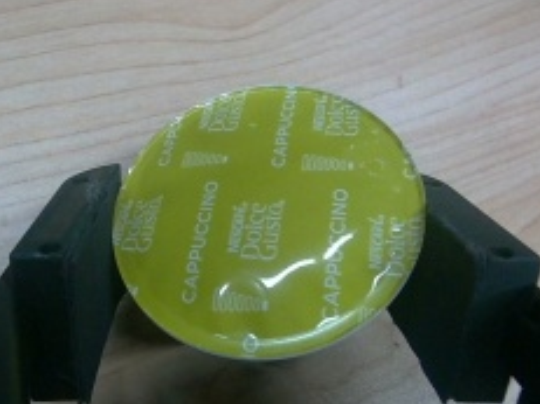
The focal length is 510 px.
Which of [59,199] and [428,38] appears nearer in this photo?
[59,199]

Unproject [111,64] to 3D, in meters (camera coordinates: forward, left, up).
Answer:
(0.137, 0.045, 0.039)

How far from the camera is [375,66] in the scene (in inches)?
6.04

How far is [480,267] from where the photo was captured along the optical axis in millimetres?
76

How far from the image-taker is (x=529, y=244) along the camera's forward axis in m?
0.137

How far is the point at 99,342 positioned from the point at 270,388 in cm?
4.3

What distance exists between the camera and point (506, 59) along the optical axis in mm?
164

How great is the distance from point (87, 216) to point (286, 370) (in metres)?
0.058

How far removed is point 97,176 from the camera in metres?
0.091

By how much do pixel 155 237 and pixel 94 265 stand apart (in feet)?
0.037

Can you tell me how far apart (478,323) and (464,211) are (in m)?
0.019

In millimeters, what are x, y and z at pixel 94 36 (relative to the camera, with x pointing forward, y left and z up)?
(140, 51, 48)

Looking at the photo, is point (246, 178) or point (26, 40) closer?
point (246, 178)

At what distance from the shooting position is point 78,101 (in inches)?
5.13

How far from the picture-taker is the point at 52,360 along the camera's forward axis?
7.2 cm

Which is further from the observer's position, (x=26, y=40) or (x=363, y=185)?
(x=26, y=40)

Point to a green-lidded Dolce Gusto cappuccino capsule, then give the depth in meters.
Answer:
(270, 223), 0.083 meters

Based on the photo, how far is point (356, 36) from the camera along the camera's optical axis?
6.20 inches
